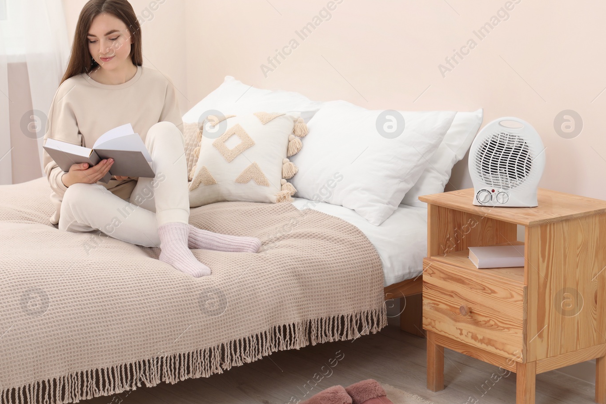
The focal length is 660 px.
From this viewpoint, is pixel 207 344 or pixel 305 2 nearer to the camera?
pixel 207 344

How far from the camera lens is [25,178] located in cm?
326

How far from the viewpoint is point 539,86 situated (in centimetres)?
190

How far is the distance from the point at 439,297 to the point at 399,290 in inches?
7.2

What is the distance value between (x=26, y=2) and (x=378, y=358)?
2.32 meters

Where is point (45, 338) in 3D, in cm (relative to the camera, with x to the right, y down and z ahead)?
(-53, 28, 134)

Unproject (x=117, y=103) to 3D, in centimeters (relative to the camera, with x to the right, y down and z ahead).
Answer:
(-55, -29, 196)

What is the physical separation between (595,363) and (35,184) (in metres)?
1.95

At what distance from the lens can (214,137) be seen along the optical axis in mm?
2265

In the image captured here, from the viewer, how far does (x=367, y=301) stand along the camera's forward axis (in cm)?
180

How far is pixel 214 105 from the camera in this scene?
2688 mm

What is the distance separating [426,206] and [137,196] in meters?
0.89

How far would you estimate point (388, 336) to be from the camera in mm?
2260

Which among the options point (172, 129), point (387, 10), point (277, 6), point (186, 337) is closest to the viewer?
point (186, 337)

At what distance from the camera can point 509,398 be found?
1761 mm

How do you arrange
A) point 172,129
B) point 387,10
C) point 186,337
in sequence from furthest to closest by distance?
point 387,10 → point 172,129 → point 186,337

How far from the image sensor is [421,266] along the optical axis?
1902mm

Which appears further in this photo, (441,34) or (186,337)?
(441,34)

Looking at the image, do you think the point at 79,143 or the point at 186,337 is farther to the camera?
the point at 79,143

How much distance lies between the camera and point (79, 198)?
5.78 ft

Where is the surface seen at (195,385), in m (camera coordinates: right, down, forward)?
(-0.30, 0.52, 1.86)

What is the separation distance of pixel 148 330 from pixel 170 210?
385mm

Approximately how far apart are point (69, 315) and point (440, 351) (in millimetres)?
983
